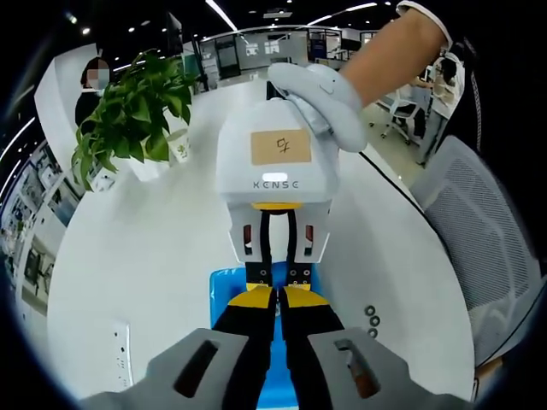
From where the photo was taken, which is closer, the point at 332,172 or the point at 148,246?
the point at 332,172

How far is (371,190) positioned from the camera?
326mm

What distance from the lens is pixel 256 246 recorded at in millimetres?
151

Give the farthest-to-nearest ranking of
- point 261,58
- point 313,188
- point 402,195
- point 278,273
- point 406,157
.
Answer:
point 261,58, point 406,157, point 402,195, point 278,273, point 313,188

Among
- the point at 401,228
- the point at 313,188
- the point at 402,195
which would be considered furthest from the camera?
the point at 402,195

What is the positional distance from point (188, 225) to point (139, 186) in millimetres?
278

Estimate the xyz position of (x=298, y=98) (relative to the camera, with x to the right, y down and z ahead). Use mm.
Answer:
(10, -52, 75)

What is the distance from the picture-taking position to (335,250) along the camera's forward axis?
0.254 m

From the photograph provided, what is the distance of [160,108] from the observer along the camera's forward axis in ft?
1.027

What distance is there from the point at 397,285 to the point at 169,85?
1.902ft

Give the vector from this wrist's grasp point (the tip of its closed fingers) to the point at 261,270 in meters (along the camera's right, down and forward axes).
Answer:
(-0.017, -0.002, 0.037)

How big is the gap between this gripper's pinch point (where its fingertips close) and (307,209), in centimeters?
6.5

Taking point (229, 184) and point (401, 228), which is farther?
point (401, 228)

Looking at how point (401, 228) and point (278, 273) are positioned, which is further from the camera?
point (401, 228)

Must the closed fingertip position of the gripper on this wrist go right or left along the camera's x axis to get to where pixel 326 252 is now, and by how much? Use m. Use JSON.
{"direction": "right", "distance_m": 0.068}

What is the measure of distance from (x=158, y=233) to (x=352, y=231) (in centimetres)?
35.9

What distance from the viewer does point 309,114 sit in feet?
0.248

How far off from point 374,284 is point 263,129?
243mm

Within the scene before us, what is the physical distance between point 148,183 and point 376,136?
2350 mm

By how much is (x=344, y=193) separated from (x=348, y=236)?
0.309 feet

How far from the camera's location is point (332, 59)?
11.860 ft

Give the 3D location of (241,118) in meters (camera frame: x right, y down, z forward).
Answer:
(-0.017, -0.042, 0.078)

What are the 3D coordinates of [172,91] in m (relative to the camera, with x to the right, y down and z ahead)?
(-0.231, -0.252, 0.288)

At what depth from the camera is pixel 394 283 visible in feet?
0.671

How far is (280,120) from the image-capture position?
74 millimetres

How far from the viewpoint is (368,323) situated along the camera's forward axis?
17.6 centimetres

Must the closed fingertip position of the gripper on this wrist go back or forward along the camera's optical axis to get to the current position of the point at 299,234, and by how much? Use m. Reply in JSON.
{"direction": "forward", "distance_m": 0.030}
